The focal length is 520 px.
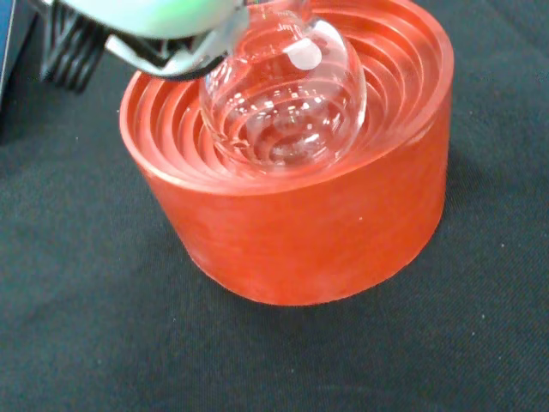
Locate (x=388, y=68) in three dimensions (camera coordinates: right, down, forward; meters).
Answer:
(0.034, -0.043, 0.162)

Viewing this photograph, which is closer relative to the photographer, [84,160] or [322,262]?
[322,262]

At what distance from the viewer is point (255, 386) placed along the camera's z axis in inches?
5.57

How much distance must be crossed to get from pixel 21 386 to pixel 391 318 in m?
0.110

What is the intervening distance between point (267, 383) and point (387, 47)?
106 millimetres

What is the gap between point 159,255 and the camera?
0.589 ft

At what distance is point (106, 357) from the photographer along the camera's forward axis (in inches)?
6.17

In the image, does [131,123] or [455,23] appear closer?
[131,123]

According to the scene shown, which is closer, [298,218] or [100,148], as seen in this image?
[298,218]

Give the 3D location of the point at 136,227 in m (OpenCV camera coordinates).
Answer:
(-0.051, 0.007, 0.191)

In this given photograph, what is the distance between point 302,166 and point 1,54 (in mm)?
185

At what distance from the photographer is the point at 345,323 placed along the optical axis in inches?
5.86

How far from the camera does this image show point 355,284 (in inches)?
5.93

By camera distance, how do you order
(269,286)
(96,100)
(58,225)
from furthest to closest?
(96,100)
(58,225)
(269,286)

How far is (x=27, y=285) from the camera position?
0.182 meters

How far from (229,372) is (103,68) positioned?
0.187 meters

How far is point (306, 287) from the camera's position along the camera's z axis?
0.148 meters

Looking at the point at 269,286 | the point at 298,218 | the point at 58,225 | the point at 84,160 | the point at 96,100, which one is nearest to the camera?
the point at 298,218

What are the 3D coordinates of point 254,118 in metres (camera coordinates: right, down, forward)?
(-0.006, -0.025, 0.148)

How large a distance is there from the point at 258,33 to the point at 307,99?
0.072 feet

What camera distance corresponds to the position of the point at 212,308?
0.161 meters

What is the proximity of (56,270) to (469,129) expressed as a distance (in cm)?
15.5

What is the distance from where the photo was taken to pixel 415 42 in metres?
0.154
